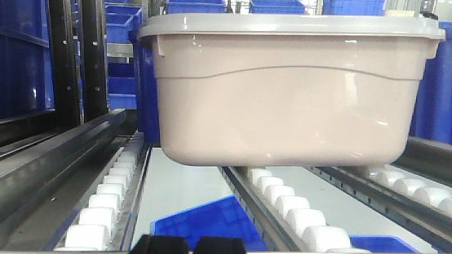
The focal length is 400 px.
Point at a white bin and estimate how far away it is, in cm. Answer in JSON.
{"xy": [281, 89], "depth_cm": 43.3}
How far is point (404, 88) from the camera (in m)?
0.439
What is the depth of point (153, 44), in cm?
39.0
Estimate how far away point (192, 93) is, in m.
0.429
